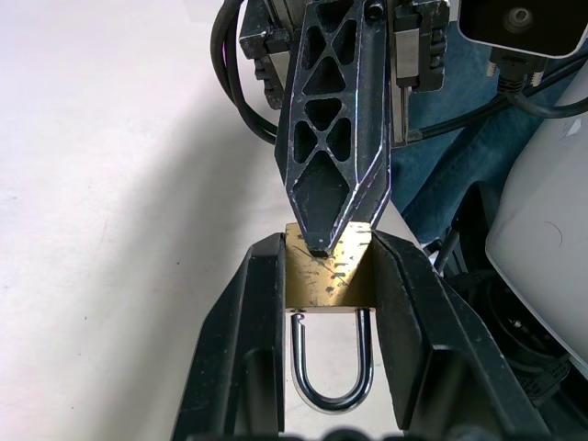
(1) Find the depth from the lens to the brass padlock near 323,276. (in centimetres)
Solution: Its depth is about 8.9 centimetres.
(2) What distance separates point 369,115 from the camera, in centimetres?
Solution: Its depth is about 9.5 centimetres.
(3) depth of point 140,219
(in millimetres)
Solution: Its depth is about 275 millimetres.
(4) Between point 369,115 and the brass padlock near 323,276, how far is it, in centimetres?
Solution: ~4.4 centimetres
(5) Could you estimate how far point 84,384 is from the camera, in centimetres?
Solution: Roughly 20.3 centimetres.
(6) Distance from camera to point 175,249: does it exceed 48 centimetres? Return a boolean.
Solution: false
